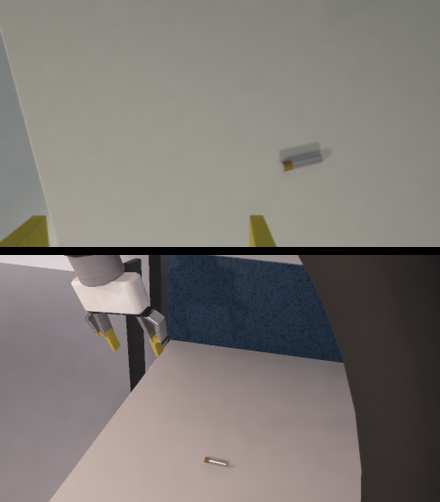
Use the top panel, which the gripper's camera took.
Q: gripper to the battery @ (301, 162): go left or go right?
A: Easy: right.
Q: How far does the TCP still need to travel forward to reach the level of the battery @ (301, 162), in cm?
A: Close to 22.3 cm.
